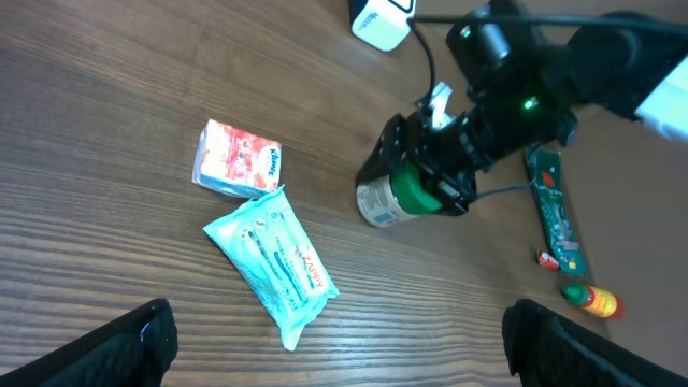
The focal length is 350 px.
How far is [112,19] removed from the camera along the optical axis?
0.994ft

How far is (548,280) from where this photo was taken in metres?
0.676

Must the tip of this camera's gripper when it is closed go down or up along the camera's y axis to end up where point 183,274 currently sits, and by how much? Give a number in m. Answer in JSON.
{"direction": "down", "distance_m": 0.030}

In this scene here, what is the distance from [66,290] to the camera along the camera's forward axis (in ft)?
0.743

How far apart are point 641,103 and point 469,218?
343 mm

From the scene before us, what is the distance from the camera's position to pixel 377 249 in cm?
41.5

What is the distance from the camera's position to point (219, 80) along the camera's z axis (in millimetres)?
353

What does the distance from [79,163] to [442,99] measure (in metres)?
0.354

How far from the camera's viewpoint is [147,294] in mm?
255

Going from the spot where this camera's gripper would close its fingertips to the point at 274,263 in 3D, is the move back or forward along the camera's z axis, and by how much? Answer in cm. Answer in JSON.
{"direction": "forward", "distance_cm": 19.9}

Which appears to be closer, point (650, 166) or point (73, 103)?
point (73, 103)

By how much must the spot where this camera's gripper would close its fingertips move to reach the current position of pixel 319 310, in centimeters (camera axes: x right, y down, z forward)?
(-2.2, 7.0, 21.7)

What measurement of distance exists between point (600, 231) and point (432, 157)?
702 millimetres

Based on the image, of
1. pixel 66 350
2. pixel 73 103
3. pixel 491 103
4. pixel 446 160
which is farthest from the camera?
pixel 446 160

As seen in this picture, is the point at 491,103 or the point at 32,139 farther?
the point at 491,103

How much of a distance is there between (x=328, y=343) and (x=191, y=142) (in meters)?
0.226

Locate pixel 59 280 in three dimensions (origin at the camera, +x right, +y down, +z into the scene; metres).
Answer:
(-0.187, 0.056, 0.226)

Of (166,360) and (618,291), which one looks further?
(618,291)

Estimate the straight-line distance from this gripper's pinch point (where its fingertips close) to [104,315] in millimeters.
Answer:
220

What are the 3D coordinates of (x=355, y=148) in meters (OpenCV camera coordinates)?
(0.013, -0.058, 0.447)

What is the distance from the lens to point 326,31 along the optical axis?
48.6 cm

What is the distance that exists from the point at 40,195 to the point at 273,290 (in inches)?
6.93

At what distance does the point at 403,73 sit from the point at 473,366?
1.481ft

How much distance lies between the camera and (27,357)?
0.206 metres

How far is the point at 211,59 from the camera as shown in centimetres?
35.4

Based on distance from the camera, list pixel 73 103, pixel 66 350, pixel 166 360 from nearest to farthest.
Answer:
1. pixel 66 350
2. pixel 166 360
3. pixel 73 103

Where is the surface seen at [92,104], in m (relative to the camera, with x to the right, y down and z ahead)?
(-0.198, -0.070, 0.272)
